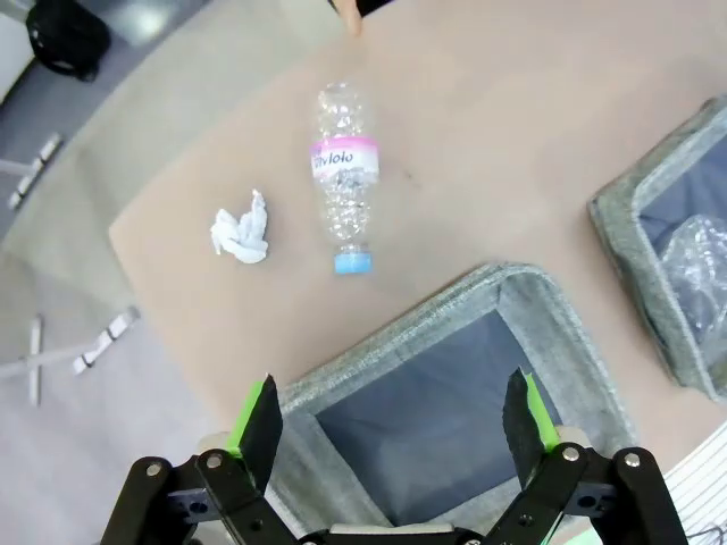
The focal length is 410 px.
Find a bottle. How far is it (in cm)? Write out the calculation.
Pixel: (344, 152)
Opposite edges: (313, 180), (377, 176)
Size in the image = √((377 - 313)² + (180 - 176)²) = 64 px
Physical size ≈ 5.5 cm
Distance from the camera = focal length × physical size / size in the image = 410 × 5.5 / 64 = 35.2 cm
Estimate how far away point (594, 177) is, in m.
0.345
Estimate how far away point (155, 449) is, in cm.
147.3
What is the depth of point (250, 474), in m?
0.103
